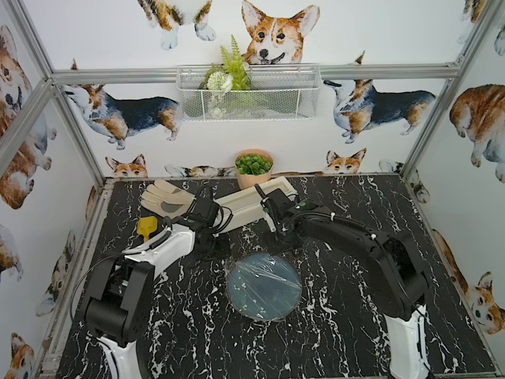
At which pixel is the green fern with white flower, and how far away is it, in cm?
(229, 73), 83.5 cm
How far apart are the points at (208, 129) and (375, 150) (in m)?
0.620
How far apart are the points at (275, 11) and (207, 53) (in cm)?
21.0
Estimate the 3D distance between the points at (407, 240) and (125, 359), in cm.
53.0
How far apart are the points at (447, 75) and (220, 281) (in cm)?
90.7
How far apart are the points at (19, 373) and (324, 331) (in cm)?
78.9
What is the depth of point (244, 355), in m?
0.835
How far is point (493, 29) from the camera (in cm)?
84.0
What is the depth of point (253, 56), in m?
0.933
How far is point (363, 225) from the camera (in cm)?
60.3
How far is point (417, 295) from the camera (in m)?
0.556
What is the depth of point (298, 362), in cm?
82.4
